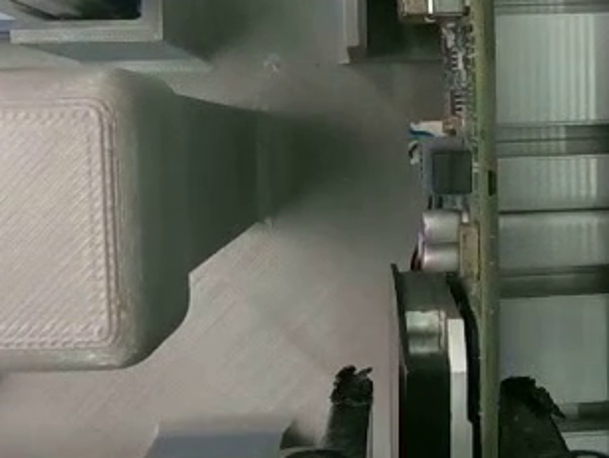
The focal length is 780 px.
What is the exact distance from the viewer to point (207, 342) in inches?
8.74

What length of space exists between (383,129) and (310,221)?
3.2cm

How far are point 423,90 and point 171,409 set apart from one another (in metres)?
0.112

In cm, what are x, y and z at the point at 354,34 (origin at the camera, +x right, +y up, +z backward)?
(1.1, 4.3, -16.9)

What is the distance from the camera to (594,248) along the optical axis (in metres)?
0.213

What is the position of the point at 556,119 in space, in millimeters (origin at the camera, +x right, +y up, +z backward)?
(70, 30, -210)

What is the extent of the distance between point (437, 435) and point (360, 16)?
0.292ft

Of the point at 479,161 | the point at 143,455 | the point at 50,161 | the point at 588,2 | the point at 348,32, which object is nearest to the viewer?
the point at 50,161

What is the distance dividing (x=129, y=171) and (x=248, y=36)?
14.5 cm

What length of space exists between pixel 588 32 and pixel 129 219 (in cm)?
17.0

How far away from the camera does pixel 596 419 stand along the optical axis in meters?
0.218

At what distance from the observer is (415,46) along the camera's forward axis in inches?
7.57

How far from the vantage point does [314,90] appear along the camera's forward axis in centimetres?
21.1

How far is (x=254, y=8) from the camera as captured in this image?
0.210m

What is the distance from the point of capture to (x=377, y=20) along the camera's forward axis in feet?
0.588

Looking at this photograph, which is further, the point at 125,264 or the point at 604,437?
the point at 604,437

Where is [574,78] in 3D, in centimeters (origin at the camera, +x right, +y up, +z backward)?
(7.5, 4.2, -20.8)

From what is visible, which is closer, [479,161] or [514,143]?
[479,161]

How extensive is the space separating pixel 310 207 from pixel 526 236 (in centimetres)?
6.1

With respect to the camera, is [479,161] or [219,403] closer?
[479,161]

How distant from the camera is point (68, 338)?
75 millimetres

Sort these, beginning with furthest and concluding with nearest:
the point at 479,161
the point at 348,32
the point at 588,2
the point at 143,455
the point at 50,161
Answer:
the point at 143,455, the point at 588,2, the point at 348,32, the point at 479,161, the point at 50,161

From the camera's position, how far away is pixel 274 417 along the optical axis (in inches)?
8.78
